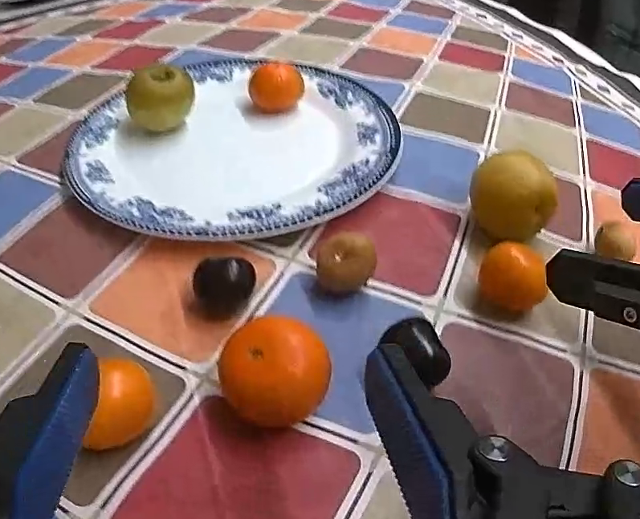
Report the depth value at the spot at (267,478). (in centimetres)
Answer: 16.2
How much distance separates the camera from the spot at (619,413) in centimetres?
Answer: 18.2
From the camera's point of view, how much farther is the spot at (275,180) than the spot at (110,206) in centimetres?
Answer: 3.7
